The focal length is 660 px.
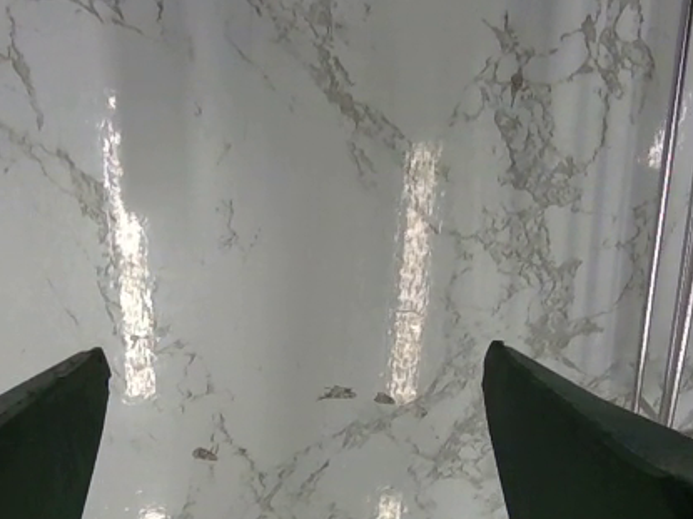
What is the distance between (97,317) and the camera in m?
0.241

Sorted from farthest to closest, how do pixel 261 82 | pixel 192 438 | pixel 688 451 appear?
pixel 192 438, pixel 261 82, pixel 688 451

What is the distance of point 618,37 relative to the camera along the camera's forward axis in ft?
0.788

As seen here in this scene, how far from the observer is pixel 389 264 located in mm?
256

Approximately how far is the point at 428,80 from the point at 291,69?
0.048 m

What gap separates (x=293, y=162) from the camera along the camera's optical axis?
23.5 cm

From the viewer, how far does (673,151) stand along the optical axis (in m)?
0.260

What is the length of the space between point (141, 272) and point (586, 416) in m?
0.178

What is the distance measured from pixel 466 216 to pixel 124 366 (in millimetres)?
145

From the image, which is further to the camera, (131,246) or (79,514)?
(131,246)

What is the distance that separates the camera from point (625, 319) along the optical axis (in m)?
0.284

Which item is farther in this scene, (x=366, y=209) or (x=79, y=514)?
(x=366, y=209)

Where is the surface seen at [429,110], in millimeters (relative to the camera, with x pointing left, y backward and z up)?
(-29, -237, 53)

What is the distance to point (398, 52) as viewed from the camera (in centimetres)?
22.8

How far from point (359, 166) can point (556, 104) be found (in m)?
0.075

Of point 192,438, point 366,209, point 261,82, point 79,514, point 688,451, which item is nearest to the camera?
point 688,451

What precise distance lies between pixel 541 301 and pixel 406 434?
0.081m

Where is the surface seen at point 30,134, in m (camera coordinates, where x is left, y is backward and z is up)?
(0.107, -0.214, 0.042)

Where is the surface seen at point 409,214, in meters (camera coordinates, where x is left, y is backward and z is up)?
(-0.023, -0.250, 0.017)

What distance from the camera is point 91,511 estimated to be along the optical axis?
0.272 m

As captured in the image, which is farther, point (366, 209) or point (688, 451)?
point (366, 209)

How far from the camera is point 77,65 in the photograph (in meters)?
0.210

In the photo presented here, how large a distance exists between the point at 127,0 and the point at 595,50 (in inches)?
6.36
